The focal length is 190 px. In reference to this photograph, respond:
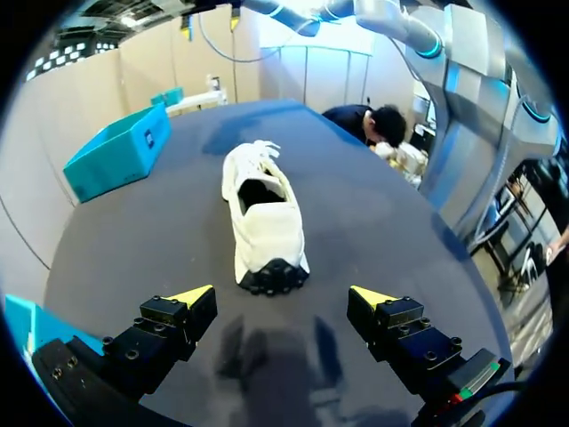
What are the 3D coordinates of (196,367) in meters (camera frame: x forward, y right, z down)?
(0.143, -0.096, 0.167)

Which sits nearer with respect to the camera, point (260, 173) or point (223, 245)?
point (260, 173)

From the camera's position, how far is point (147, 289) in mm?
202

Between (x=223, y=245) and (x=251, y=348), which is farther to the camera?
(x=223, y=245)

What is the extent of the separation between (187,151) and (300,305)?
19.89 inches

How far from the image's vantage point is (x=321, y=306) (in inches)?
8.07

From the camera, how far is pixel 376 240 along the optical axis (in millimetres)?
273

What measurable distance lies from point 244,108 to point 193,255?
81.6 cm

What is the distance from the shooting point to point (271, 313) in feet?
0.651

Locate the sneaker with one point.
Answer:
(262,218)

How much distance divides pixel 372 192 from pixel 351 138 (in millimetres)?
291

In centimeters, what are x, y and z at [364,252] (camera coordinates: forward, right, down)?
(25.9, 12.2, 5.1)

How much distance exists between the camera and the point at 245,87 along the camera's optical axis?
5.894 ft

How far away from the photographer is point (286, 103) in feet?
2.819

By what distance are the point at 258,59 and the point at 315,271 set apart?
2.279 meters

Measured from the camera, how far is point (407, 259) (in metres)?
0.247

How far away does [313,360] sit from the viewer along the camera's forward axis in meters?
0.159

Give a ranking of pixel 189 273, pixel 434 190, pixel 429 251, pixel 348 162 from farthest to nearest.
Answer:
pixel 434 190 > pixel 348 162 > pixel 429 251 > pixel 189 273
